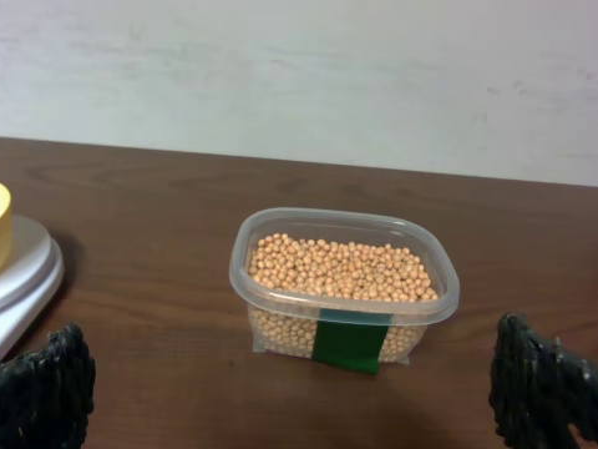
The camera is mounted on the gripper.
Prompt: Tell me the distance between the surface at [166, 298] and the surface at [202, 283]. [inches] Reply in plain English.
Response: In the real scene, the surface at [166, 298] and the surface at [202, 283] are separated by 1.4 in, point to point.

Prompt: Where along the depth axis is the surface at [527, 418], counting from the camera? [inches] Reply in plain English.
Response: Relative to the camera, the surface at [527, 418] sits at a depth of 3.1 in.

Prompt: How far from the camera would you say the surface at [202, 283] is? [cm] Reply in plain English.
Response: The estimated depth of the surface at [202, 283] from the camera is 36.0 cm.

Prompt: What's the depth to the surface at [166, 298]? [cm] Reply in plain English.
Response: The surface at [166, 298] lies at roughly 34.1 cm from the camera.

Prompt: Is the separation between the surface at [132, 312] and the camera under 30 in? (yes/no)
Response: yes

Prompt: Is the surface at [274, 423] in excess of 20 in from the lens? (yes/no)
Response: no

